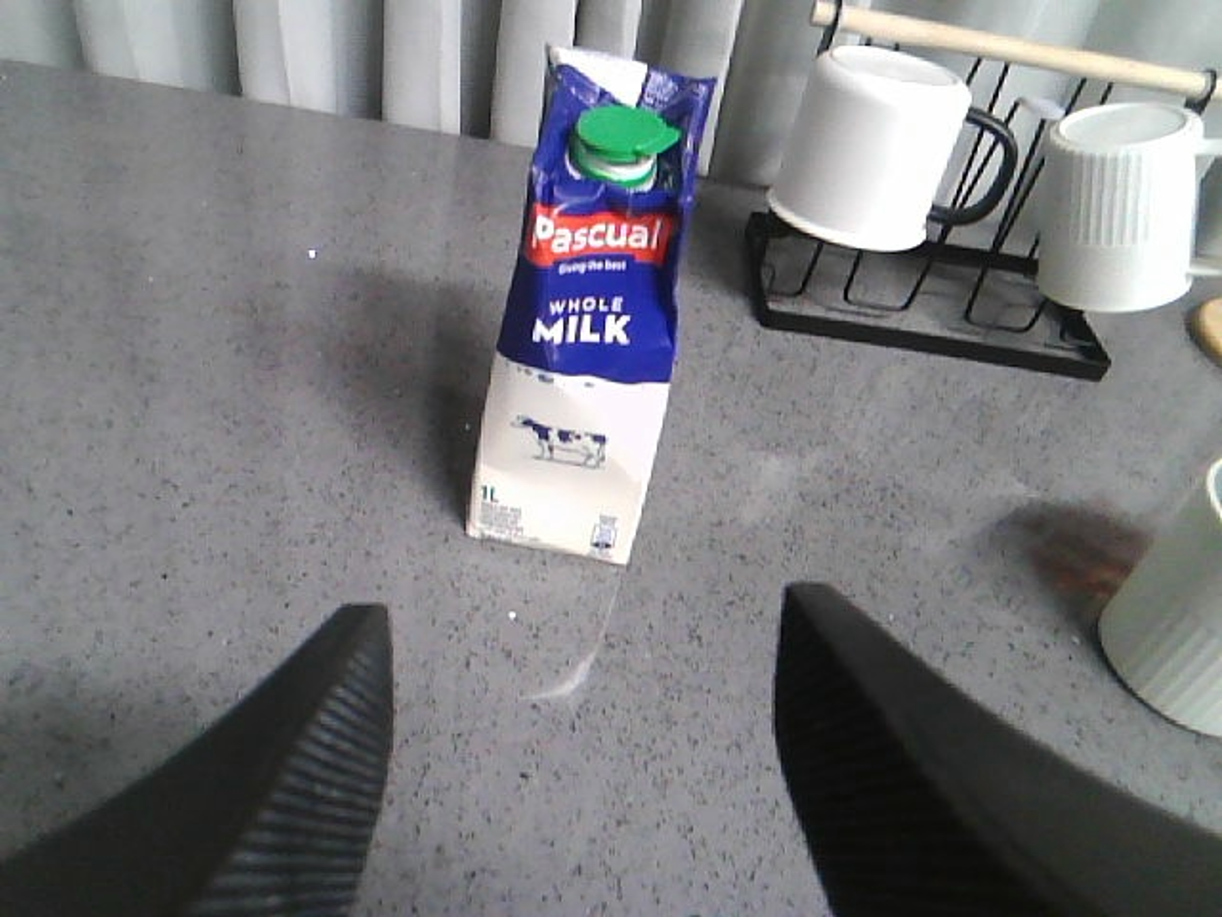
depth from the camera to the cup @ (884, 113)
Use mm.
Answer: Maybe 493mm.
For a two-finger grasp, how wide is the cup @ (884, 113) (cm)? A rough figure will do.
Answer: That'd be about 13cm.
